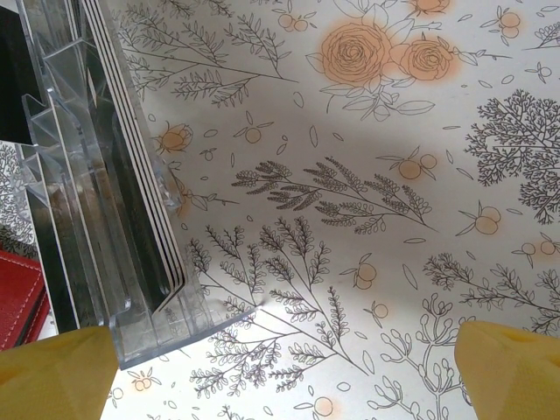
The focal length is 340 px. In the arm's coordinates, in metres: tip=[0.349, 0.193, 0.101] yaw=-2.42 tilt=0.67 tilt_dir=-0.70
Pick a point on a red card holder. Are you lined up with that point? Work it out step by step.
Red card holder: pixel (17, 298)
Where the gripper would land if lowered vertically: (304, 315)
Error right in the picture ≈ -0.154 m
Error up in the picture ≈ 0.010 m
Picture right, in the arm's axes = (cos(yaw), sin(yaw)) = (cos(-2.42), sin(-2.42)) = (-0.751, -0.661)
Picture up, in the arm's axes = (-sin(yaw), cos(yaw)) = (0.661, -0.751)
Move = error right × picture right + error up × picture up = -0.154 × (-0.751, -0.661) + 0.010 × (0.661, -0.751) = (0.122, 0.094) m
Target = tip + move = (0.349, 0.193) + (0.122, 0.094) = (0.471, 0.287) m
Distance to move = √(0.122² + 0.094²) = 0.154 m
Lined up (within 0.02 m)? 0.154 ≥ 0.02, so no
